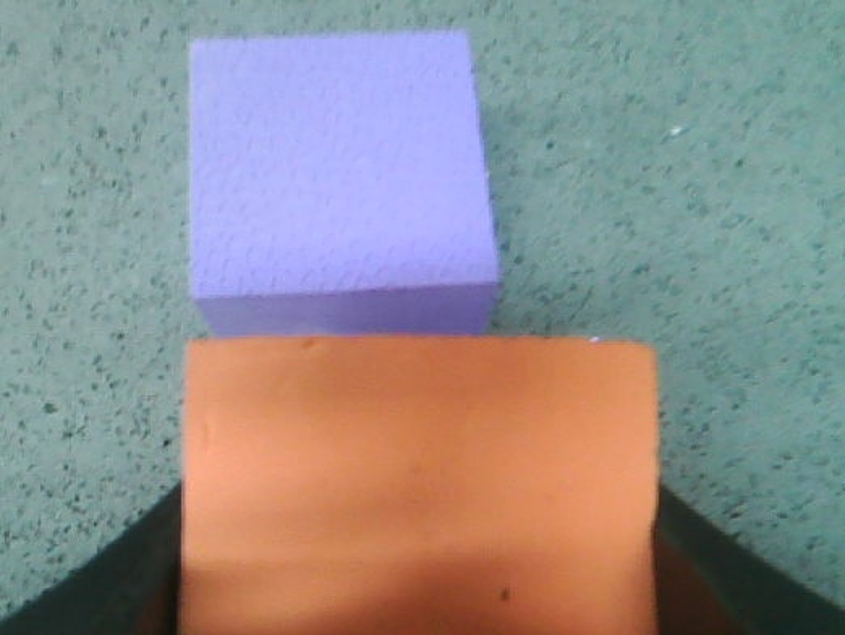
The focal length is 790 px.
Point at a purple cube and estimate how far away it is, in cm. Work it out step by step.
Location: (340, 193)
Edges: (191, 184), (485, 182)
Size in pixels = √((485 − 191)² + (184 − 182)²) = 294 px
Real size ≈ 6.0 cm
Depth = focal length × real size / size in pixels = 790 × 6.0 / 294 = 16.1 cm
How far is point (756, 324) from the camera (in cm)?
21.8
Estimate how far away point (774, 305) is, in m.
0.220
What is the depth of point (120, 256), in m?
0.220
